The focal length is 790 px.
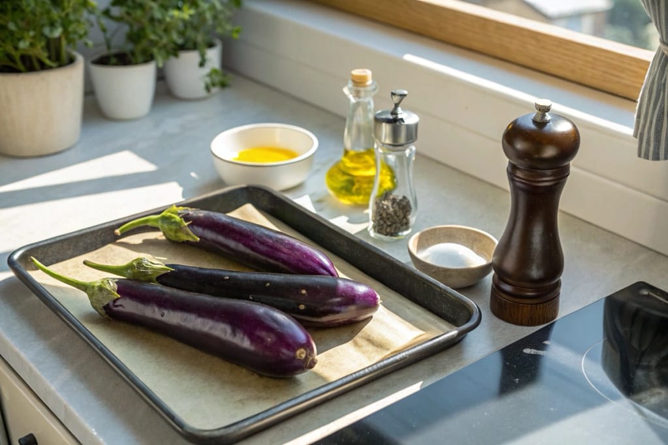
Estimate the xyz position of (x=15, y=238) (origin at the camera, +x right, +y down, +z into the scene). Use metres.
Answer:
(-0.46, 0.02, 1.14)

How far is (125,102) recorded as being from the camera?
61.1 inches

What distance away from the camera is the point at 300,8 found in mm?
1708

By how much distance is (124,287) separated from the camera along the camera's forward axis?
897mm

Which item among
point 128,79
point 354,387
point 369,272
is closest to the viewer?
point 354,387

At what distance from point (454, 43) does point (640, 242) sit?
55 centimetres

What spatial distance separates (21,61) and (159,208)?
0.51 metres

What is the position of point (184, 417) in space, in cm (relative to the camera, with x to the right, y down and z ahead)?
(-14, 19, 76)

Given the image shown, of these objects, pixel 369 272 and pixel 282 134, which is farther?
pixel 282 134

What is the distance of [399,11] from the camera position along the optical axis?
1.56 metres

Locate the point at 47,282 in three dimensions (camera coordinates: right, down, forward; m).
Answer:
(-0.36, 0.07, 0.99)

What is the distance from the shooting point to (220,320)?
828 mm

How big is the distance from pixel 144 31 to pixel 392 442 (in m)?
1.04

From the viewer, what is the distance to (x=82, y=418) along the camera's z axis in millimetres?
790

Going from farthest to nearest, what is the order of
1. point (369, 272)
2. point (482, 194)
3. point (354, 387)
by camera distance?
point (482, 194), point (369, 272), point (354, 387)

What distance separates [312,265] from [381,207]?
0.21 m

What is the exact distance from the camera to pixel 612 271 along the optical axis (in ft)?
3.45

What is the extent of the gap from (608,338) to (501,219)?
32 cm

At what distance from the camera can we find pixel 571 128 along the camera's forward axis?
2.80 feet

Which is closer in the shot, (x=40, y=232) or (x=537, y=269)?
(x=537, y=269)

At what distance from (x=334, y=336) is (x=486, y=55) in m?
0.74

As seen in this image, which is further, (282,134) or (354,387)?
(282,134)

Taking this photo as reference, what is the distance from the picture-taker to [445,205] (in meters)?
1.23
